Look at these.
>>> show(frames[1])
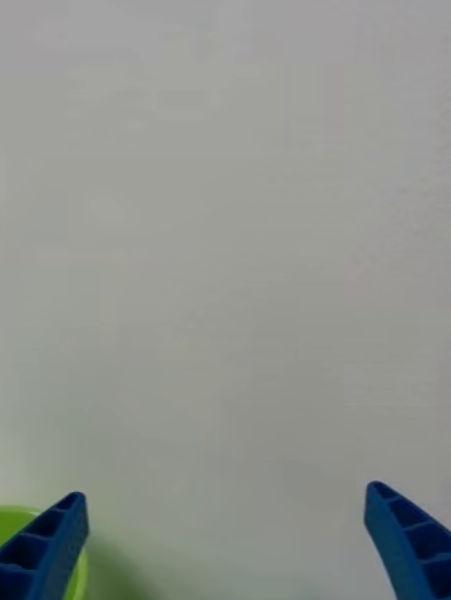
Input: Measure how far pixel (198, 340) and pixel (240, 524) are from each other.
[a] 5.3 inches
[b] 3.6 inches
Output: [b] 3.6 inches
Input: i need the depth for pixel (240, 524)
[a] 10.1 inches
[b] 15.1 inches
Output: [a] 10.1 inches
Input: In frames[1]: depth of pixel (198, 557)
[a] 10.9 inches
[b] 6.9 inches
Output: [a] 10.9 inches
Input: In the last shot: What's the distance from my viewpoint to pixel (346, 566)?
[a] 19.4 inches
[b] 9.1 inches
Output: [b] 9.1 inches
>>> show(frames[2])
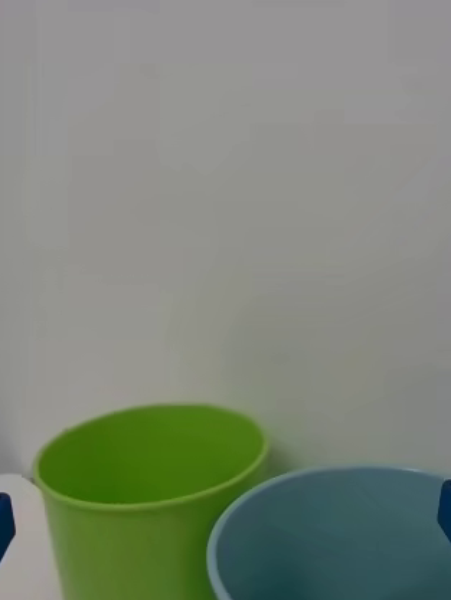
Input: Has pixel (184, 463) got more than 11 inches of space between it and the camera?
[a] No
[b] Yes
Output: [b] Yes
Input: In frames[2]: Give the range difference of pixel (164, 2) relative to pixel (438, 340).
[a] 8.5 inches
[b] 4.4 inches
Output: [b] 4.4 inches
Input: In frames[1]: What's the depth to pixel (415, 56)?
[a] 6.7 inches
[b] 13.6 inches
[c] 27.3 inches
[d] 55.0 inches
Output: [a] 6.7 inches
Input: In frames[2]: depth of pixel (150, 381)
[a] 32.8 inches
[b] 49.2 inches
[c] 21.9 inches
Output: [c] 21.9 inches
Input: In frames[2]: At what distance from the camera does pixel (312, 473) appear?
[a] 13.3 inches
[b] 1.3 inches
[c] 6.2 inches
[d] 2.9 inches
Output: [a] 13.3 inches
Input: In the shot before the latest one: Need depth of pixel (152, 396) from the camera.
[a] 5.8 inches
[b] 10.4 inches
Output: [b] 10.4 inches
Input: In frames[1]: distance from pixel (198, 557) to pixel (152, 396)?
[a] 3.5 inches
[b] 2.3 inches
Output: [a] 3.5 inches
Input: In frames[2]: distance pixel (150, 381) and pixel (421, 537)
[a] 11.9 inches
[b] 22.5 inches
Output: [a] 11.9 inches
